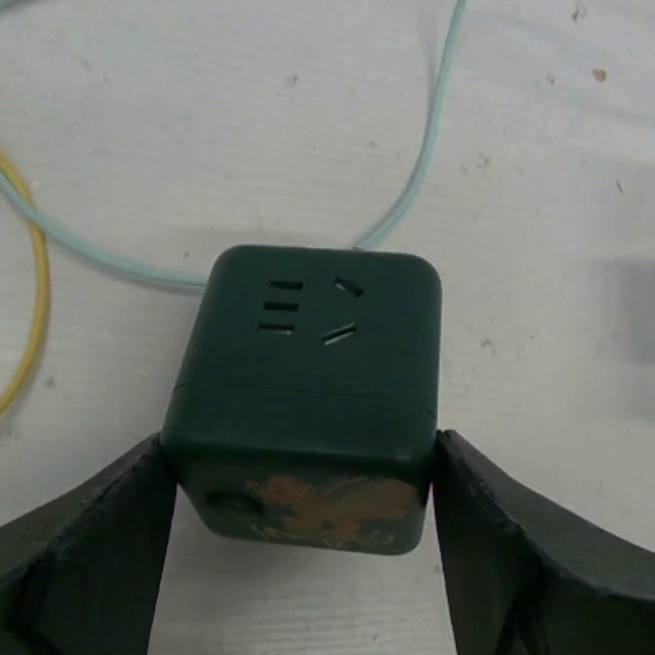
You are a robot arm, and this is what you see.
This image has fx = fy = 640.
Measured from the fingertips, the dark green cube plug is 2.2 centimeters away.
